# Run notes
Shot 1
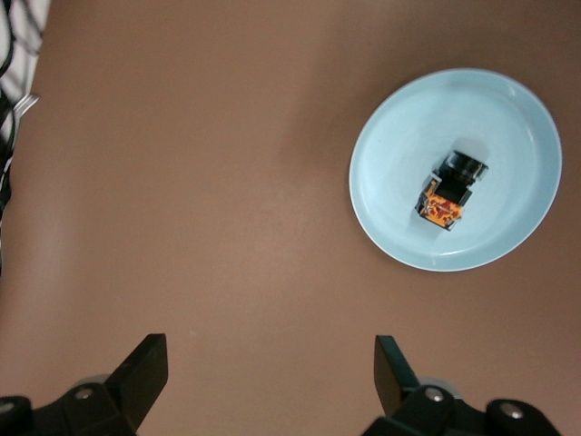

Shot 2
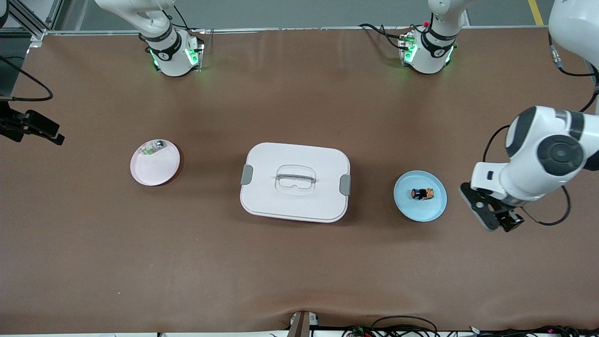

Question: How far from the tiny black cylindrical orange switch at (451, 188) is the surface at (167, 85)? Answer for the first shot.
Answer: around 290 mm

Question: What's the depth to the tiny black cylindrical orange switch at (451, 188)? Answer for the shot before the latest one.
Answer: around 312 mm

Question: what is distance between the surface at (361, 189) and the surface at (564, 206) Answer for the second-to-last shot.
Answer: around 193 mm

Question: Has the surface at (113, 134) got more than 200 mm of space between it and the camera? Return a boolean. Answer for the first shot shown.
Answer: true

